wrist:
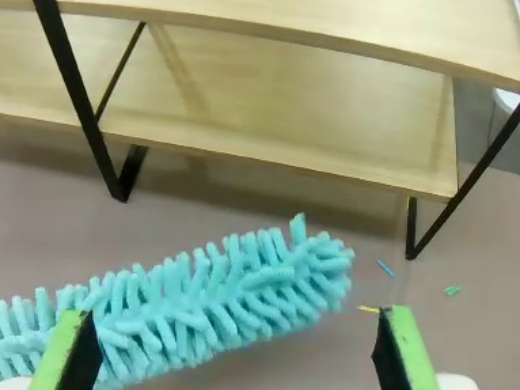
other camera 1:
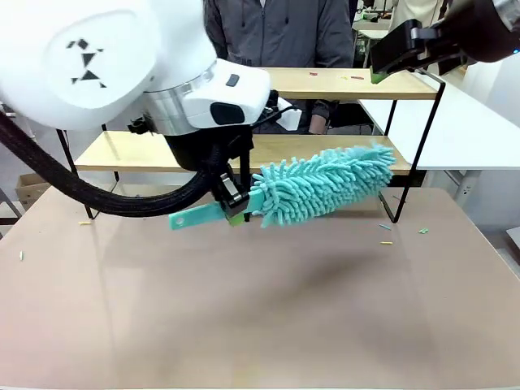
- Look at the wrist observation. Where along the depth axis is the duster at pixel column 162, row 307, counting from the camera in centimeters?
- Estimated at 30.4 centimetres.
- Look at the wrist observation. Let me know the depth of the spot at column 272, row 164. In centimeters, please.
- Looks like 50.8 centimetres.
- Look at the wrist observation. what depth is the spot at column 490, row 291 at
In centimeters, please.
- The camera is 61.2 centimetres from the spot at column 490, row 291.
